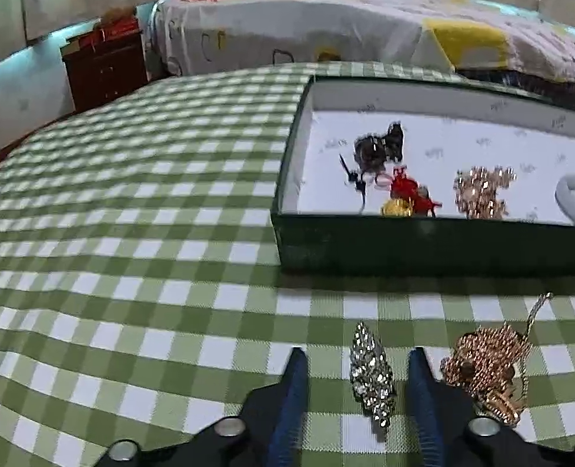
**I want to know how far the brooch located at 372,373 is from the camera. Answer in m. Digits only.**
0.119

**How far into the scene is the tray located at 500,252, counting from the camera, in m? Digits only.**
0.143

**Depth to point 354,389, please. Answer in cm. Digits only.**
12.0

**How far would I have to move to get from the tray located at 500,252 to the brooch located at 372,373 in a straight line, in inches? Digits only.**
3.2

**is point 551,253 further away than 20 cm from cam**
No

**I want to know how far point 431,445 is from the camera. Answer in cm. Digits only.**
7.0

